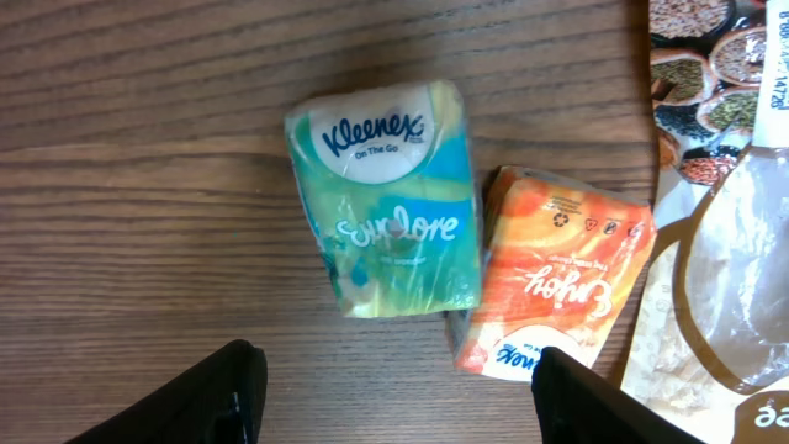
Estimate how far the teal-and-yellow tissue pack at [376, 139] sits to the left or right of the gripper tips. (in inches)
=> 0.2 to the left
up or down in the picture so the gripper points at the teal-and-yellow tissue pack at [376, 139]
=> up
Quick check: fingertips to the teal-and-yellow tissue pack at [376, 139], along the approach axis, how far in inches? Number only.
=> 1.7
